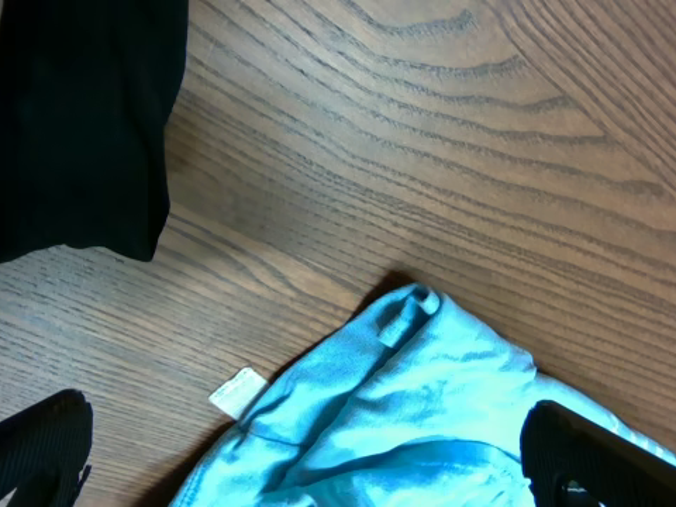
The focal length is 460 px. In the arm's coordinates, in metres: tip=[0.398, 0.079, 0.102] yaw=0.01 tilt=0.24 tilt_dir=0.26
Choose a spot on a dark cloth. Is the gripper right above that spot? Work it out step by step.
Dark cloth: at (90, 54)
Going straight down, the gripper lands at: (248, 235)
Gap right in the image ≈ -0.039 m
Gap up in the image ≈ 0.069 m
Image right, in the arm's axes = (cos(yaw), sin(yaw)) = (cos(0.01), sin(0.01)) = (1.000, 0.010)
Image up, in the arm's axes = (-sin(yaw), cos(yaw)) = (-0.010, 1.000)
Move = gap right · image right + gap up · image up = -0.039 · (1.000, 0.010) + 0.069 · (-0.010, 1.000) = (-0.040, 0.069) m
Goal = tip + move = (0.398, 0.079) + (-0.040, 0.069) = (0.358, 0.148) m
Length of the move = √((-0.040)² + 0.069²) = 0.080 m
Lined up (within 0.02 m)? 0.080 ≥ 0.02, so no
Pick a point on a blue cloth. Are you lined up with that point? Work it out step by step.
Blue cloth: at (382, 427)
Going straight down, the gripper lands at: (248, 235)
Gap right in the image ≈ 0.056 m
Gap up in the image ≈ -0.091 m
Image right, in the arm's axes = (cos(yaw), sin(yaw)) = (cos(0.01), sin(0.01)) = (1.000, 0.010)
Image up, in the arm's axes = (-sin(yaw), cos(yaw)) = (-0.010, 1.000)
Move = gap right · image right + gap up · image up = 0.056 · (1.000, 0.010) + (-0.091) · (-0.010, 1.000) = (0.057, -0.090) m
Goal = tip + move = (0.398, 0.079) + (0.057, -0.090) = (0.455, -0.011) m
Length of the move = √(0.057² + (-0.090)²) = 0.107 m
Lined up (within 0.02 m)? 0.107 ≥ 0.02, so no
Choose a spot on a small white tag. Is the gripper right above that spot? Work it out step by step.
Small white tag: at (241, 389)
Going straight down, the gripper lands at: (248, 235)
Gap right in the image ≈ -0.007 m
Gap up in the image ≈ -0.081 m
Image right, in the arm's axes = (cos(yaw), sin(yaw)) = (cos(0.01), sin(0.01)) = (1.000, 0.010)
Image up, in the arm's axes = (-sin(yaw), cos(yaw)) = (-0.010, 1.000)
Move = gap right · image right + gap up · image up = -0.007 · (1.000, 0.010) + (-0.081) · (-0.010, 1.000) = (-0.006, -0.081) m
Goal = tip + move = (0.398, 0.079) + (-0.006, -0.081) = (0.392, -0.002) m
Length of the move = √((-0.006)² + (-0.081)²) = 0.081 m
Lined up (within 0.02 m)? 0.081 ≥ 0.02, so no
